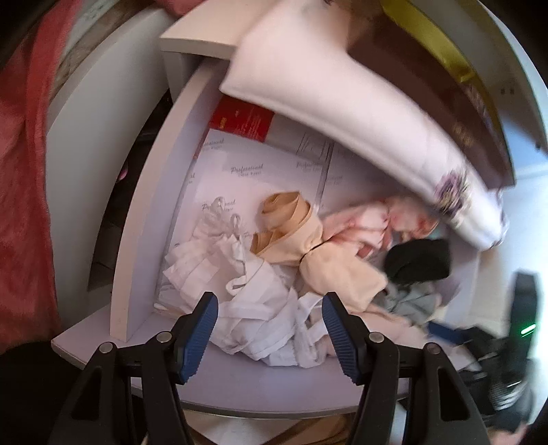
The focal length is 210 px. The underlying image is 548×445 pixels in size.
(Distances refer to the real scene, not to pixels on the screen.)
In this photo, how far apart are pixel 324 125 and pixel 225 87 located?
0.078m

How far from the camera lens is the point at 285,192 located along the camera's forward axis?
25.4 centimetres

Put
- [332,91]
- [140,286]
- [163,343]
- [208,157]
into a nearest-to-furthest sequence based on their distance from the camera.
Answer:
[163,343]
[332,91]
[140,286]
[208,157]

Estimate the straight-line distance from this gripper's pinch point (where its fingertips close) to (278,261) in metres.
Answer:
0.125

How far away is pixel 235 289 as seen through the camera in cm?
20.4

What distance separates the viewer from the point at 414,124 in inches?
5.42

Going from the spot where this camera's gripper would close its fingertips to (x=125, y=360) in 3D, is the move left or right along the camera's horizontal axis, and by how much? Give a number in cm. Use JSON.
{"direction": "left", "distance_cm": 5.7}

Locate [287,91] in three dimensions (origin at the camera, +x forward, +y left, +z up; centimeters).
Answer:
(11.9, -1.1, 9.7)

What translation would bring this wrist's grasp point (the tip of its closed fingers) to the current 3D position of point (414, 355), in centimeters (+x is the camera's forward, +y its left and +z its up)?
(-7.2, -5.8, -1.4)

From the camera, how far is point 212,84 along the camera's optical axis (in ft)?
0.561

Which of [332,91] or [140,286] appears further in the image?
[140,286]

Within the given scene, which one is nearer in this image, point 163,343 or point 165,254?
point 163,343

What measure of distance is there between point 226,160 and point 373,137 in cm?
16.7

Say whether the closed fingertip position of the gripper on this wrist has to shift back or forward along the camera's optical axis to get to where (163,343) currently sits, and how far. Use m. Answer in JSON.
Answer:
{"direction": "back", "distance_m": 0.066}

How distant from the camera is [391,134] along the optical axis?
13.6 centimetres

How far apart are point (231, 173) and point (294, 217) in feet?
0.303

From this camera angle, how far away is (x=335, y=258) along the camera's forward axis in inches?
10.59

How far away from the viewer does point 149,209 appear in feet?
0.480

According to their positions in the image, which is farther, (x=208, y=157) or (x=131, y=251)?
(x=208, y=157)

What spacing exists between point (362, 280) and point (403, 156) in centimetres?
18.6

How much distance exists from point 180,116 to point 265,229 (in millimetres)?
158

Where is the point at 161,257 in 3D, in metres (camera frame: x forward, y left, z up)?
(0.220, 0.128, -0.028)

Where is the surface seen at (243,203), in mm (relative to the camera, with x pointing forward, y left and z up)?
(243, 33, 35)

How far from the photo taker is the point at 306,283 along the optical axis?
10.32 inches

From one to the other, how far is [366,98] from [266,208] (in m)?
0.166

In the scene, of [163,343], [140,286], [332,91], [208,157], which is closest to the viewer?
[163,343]

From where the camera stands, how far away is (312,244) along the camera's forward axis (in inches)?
10.40
